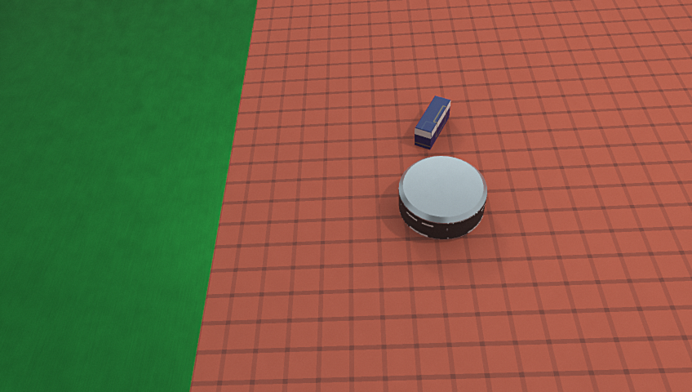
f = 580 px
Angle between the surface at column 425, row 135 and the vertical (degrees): 1
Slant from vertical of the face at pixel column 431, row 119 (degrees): 90
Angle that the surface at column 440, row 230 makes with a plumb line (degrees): 0
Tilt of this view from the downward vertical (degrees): 40
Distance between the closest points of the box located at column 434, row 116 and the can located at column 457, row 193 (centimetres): 3.8
